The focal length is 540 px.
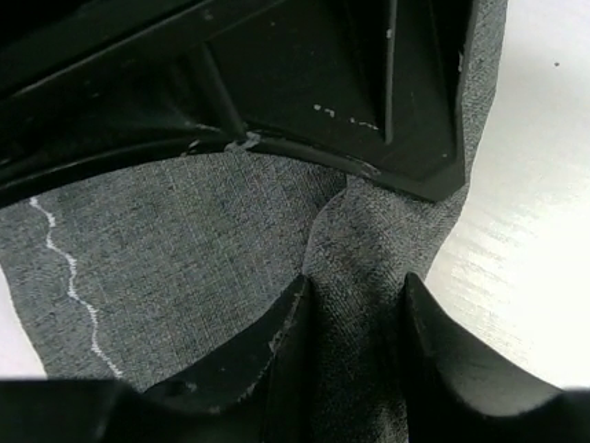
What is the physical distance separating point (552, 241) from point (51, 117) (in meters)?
0.14

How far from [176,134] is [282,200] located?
0.09 m

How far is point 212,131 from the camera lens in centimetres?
9.0

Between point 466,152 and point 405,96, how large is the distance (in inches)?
1.57

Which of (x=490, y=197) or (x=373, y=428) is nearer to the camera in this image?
(x=373, y=428)

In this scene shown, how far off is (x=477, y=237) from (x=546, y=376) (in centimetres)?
4.6

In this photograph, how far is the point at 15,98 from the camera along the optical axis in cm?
6.8

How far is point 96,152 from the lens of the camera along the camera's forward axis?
80 mm

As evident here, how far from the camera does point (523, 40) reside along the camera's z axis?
0.17 m

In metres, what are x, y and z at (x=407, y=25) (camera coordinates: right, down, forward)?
(0.024, -0.041, 0.112)

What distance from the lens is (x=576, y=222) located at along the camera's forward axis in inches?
6.16

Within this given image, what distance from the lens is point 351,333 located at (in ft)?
0.45

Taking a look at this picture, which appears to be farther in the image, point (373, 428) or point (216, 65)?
point (373, 428)

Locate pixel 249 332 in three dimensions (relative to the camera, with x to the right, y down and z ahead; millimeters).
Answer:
(-9, 22, 109)

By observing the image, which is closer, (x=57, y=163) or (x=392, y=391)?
(x=57, y=163)

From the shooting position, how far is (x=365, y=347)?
0.14 meters

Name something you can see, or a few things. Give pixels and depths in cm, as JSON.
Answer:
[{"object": "napkin", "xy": [189, 260], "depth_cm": 18.1}]

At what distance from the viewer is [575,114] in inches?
6.40
